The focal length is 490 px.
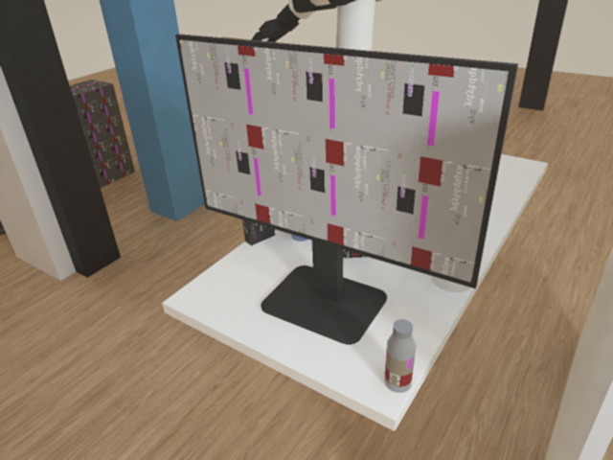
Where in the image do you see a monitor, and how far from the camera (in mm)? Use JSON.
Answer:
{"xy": [349, 162], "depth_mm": 792}

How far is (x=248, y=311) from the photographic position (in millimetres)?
981

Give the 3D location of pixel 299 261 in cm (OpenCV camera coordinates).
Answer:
(-1.6, 7.1, 112.0)

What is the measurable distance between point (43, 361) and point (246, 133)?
1.382 m

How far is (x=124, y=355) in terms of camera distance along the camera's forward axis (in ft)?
5.822

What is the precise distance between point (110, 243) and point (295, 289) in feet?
4.887

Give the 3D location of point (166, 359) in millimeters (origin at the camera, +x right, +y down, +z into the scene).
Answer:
(-501, 464, 1747)

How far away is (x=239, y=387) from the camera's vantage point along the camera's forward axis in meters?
1.629

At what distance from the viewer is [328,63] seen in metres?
0.727

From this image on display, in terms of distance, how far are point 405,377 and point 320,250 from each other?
28.2 cm

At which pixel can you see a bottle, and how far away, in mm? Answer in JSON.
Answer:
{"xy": [399, 357], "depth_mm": 757}

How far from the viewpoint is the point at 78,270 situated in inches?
86.32

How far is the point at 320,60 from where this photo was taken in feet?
2.399

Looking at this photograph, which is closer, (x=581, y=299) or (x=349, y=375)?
(x=349, y=375)

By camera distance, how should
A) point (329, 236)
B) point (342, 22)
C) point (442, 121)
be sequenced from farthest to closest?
point (342, 22), point (329, 236), point (442, 121)

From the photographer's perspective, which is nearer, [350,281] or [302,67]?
[302,67]

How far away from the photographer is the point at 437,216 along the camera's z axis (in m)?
0.755

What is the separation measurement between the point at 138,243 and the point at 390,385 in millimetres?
1872

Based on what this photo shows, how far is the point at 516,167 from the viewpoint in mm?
1483
